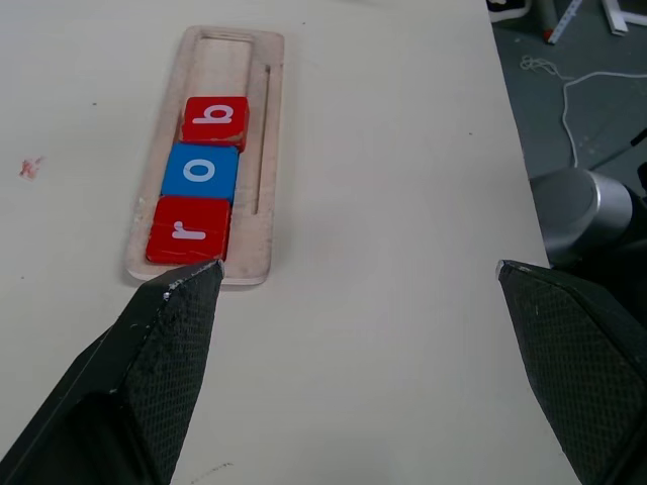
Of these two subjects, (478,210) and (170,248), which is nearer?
(170,248)

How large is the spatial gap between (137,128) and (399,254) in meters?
0.139

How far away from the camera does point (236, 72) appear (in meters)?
0.220

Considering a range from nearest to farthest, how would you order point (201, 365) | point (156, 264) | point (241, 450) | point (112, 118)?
point (201, 365) → point (241, 450) → point (156, 264) → point (112, 118)

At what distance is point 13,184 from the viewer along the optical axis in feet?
0.553

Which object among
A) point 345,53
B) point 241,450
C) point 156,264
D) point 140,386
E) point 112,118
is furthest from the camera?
point 345,53

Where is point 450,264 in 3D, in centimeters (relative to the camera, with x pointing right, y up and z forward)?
(5.8, -0.9, 18.3)

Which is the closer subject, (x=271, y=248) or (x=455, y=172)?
(x=271, y=248)

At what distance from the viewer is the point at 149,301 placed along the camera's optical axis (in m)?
0.070

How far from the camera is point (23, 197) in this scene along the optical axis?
0.166 m

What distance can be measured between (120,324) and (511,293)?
3.30 inches

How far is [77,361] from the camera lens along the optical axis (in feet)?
0.200

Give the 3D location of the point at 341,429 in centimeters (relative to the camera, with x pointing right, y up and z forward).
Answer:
(0.6, -6.7, 14.3)

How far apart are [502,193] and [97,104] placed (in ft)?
0.690

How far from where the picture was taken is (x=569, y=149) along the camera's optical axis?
3.789ft

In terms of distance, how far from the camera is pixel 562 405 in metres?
0.075

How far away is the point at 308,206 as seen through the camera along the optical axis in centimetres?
18.9

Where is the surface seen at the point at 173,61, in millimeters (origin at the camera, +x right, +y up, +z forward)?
(-83, 100, 218)

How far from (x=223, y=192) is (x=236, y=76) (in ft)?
0.265

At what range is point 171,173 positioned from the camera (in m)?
0.178

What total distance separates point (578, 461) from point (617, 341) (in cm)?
2.4

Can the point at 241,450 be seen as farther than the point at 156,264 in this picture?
No

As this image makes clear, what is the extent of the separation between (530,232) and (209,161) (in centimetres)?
16.0
